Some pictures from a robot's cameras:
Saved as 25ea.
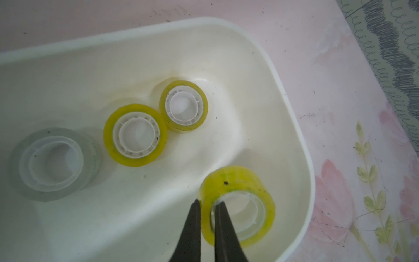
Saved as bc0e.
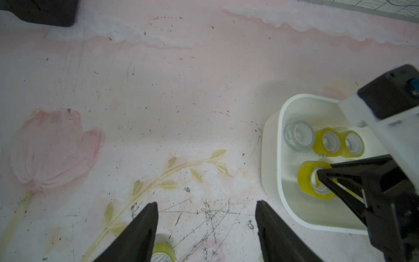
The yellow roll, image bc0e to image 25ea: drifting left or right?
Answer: left
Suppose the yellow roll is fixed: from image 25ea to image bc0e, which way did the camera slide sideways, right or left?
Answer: left
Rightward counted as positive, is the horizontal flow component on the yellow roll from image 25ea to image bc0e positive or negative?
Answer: positive
